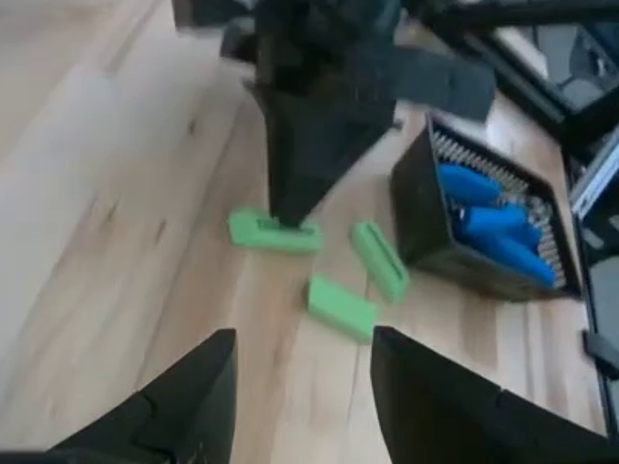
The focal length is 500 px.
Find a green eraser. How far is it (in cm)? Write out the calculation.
Position in the image: (338, 306)
Edge pixels: (332, 326), (349, 292)
Apparent span = sqrt((349 - 332)^2 + (326 - 292)^2) = 38 px
Actual span ≈ 2.4 cm
Distance from the camera = focal length * actual span / apparent span = 500 * 2.4 / 38 = 31.6 cm
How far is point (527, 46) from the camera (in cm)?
67.8
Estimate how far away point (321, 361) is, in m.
0.289
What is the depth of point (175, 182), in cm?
28.1
